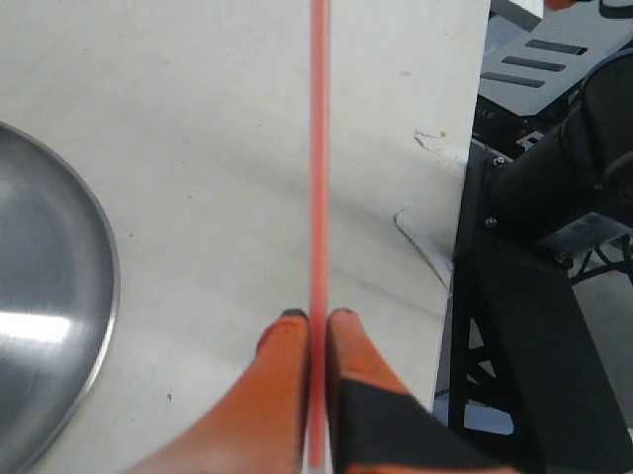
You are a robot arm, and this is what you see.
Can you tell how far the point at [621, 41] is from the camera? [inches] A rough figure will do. The point at [621, 41] lies at roughly 42 inches from the camera.
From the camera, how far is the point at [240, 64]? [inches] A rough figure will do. Judging by eye, the point at [240, 64] is 16 inches from the camera.
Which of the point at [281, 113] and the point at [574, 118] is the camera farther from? Of the point at [281, 113] and the point at [574, 118], the more remote from the camera is the point at [281, 113].
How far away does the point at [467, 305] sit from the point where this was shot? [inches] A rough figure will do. From where the picture was taken, the point at [467, 305] is about 15 inches away.
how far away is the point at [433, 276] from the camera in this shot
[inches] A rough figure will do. The point at [433, 276] has a depth from the camera of 14 inches.
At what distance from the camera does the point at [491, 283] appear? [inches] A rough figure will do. The point at [491, 283] appears at a camera distance of 14 inches.
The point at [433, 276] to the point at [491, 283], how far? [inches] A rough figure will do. A straight line from the point at [433, 276] to the point at [491, 283] would be 2 inches long.
